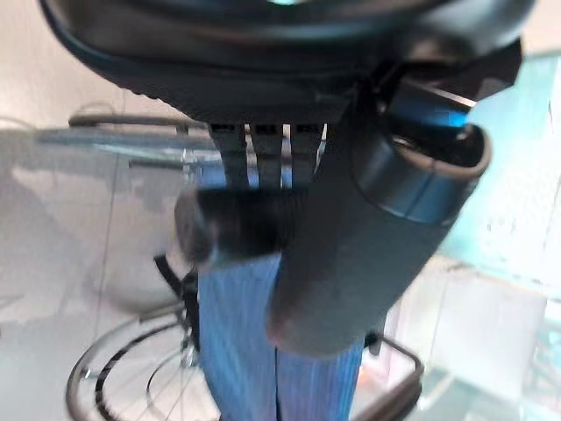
Question: What's the depth to the spot at pixel (73, 268)?
Answer: 63.9 centimetres

Question: Checking: how far is the spot at pixel (255, 98) from my camera right now?
Answer: 6.1 centimetres

Question: In terms of distance from the camera, by what margin does the spot at pixel (102, 220) exceed the spot at pixel (356, 296)?
Answer: 60.3 centimetres

